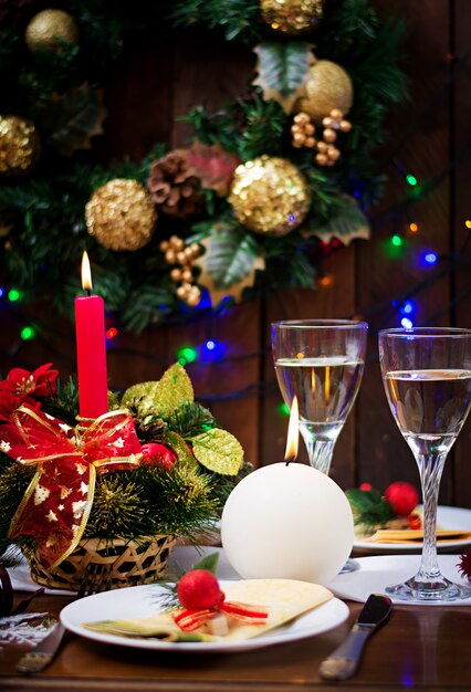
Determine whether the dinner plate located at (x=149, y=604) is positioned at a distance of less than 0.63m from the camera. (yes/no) no
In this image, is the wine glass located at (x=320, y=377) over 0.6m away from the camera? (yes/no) yes
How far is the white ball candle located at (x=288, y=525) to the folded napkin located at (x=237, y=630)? 0.17m
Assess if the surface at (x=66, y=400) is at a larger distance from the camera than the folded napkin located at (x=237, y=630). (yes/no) yes
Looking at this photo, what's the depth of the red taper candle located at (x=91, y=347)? 1.35m
